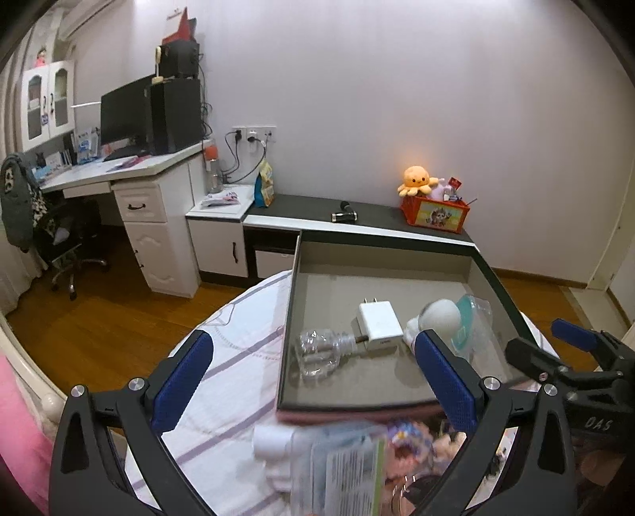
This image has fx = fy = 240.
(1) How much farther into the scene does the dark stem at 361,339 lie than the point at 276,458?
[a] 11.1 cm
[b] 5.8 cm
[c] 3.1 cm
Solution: [a]
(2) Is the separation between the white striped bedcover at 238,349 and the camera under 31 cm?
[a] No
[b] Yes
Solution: [b]
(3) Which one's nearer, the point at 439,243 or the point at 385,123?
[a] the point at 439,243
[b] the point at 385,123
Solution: [a]
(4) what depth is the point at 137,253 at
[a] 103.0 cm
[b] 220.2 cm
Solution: [a]
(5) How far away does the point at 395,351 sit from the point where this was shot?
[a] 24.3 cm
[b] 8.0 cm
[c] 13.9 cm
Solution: [a]
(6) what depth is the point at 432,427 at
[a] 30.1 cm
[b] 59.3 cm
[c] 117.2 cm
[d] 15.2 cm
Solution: [d]
